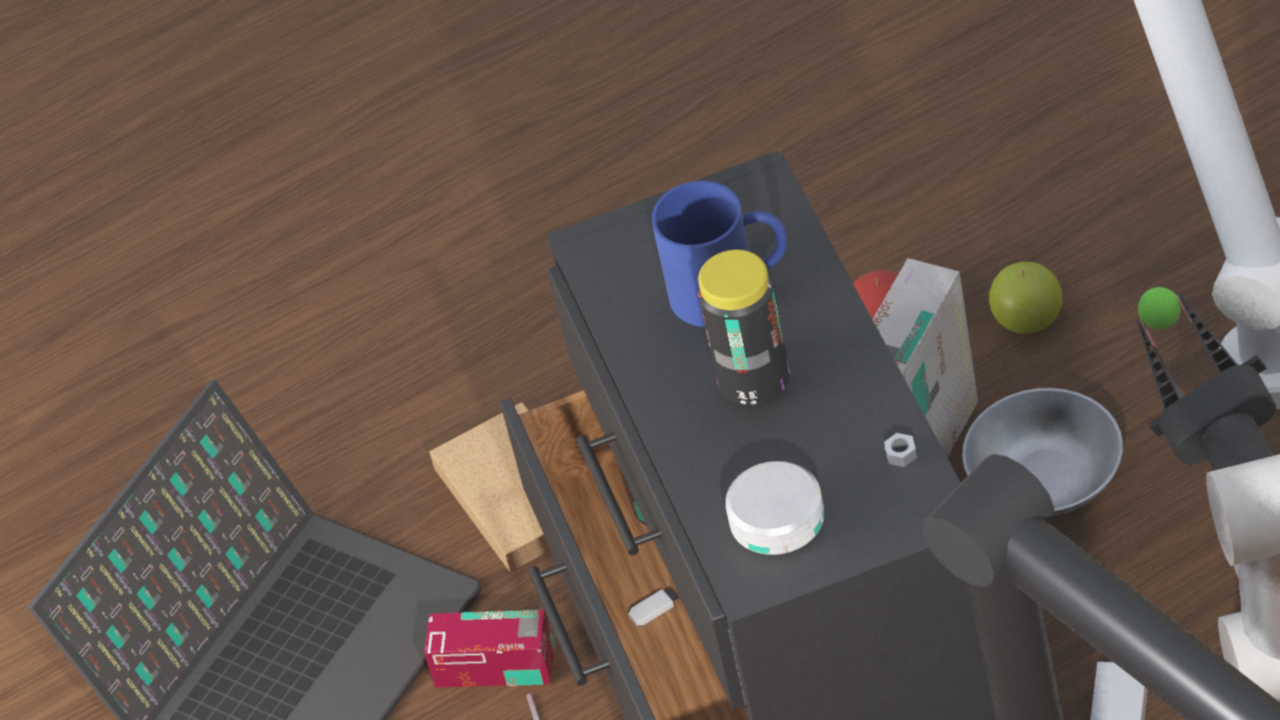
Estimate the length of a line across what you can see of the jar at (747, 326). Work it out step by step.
True size ≈ 6.6 cm
Edge pixels: (707, 334), (779, 320)
Size in the image = √((779 − 707)² + (334 − 320)²) = 73 px
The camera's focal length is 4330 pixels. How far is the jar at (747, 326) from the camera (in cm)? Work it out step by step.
Depth = focal length × true size / size in the image = 4330 × 6.6 / 73 = 391.5 cm
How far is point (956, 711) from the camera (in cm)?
401.2
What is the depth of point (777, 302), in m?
4.043
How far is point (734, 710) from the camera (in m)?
4.130
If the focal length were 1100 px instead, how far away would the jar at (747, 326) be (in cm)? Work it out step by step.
Depth = focal length × true size / size in the image = 1100 × 6.6 / 73 = 99.5 cm
